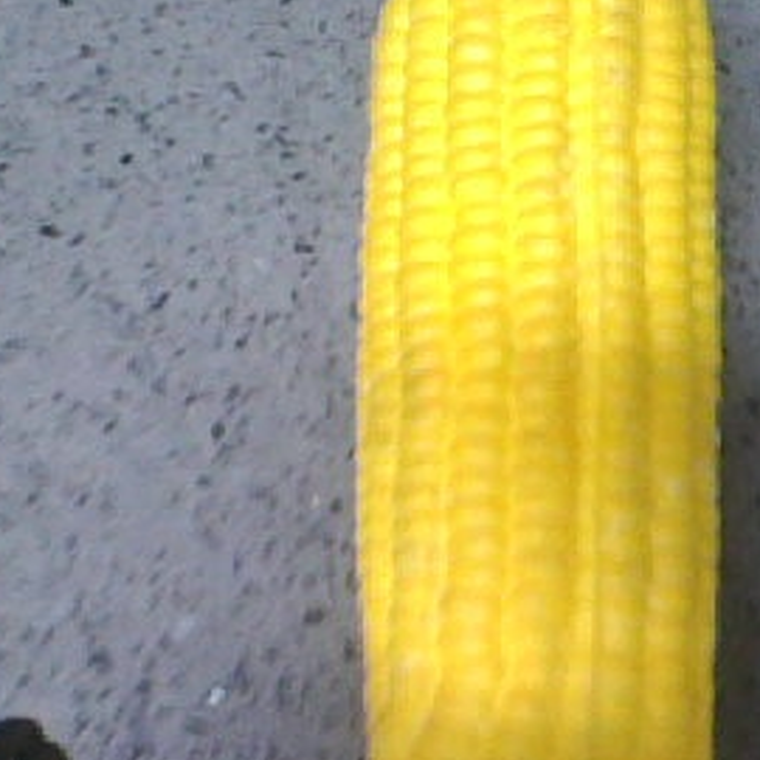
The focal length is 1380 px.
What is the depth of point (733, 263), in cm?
22.8
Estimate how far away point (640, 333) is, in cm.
17.7
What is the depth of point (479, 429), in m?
0.17
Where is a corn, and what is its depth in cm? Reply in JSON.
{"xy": [541, 251], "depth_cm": 17.7}
